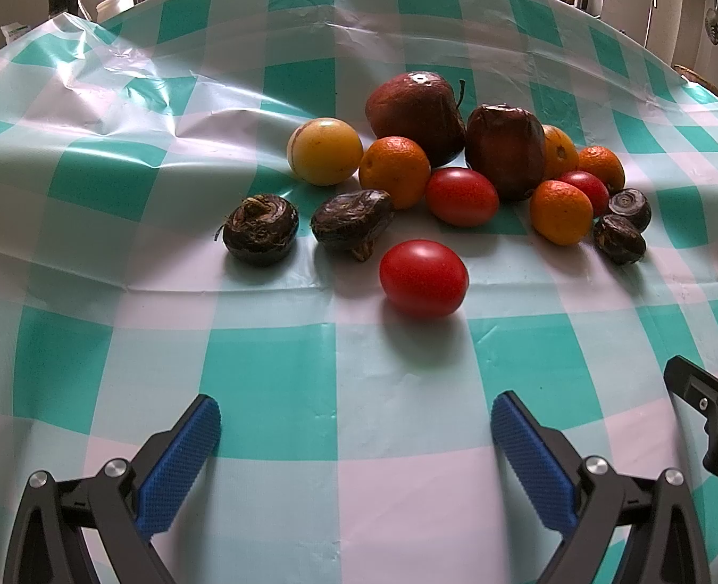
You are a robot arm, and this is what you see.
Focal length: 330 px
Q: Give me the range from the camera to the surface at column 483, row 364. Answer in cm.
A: 12.4 cm
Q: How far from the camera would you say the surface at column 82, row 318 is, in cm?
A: 12.1 cm
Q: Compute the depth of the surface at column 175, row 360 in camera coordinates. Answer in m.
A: 0.123 m
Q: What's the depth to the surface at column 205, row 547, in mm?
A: 78 mm
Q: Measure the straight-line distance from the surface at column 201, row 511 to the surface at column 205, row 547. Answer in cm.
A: 1.4 cm
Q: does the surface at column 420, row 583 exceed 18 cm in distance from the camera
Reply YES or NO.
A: NO
